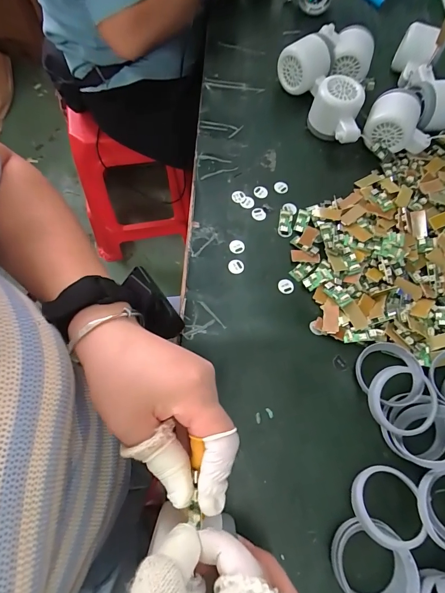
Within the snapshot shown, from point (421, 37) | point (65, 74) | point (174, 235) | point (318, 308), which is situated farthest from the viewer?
point (174, 235)

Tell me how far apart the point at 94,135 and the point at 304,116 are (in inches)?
22.37

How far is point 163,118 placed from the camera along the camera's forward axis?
0.708 m

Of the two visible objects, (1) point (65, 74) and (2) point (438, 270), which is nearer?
(2) point (438, 270)

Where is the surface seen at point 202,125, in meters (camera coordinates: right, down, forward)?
(-0.027, -0.228, 0.444)

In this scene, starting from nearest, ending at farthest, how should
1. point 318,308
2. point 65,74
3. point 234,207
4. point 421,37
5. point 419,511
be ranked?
point 419,511 → point 318,308 → point 234,207 → point 421,37 → point 65,74

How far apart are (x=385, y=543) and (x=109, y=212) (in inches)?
38.81

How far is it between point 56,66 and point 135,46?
0.755 feet

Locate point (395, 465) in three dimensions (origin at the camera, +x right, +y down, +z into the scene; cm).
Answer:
(15.4, 15.0, 29.6)

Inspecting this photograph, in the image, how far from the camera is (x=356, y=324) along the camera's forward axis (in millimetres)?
337

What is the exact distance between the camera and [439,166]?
432mm

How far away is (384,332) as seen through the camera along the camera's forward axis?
0.334m

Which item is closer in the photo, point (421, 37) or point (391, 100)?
point (391, 100)

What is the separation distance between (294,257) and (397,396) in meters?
0.171

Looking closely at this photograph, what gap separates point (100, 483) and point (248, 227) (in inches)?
11.61

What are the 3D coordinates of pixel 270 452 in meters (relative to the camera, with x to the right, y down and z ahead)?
(0.043, 0.139, 0.297)

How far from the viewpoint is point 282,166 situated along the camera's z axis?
0.435 m

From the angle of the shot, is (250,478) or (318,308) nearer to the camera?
(250,478)

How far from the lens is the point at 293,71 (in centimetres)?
46.4

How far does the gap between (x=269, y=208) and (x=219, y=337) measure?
0.573 ft

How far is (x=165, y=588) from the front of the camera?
0.532 feet

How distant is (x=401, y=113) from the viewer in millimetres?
430

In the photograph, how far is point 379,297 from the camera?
1.150 feet
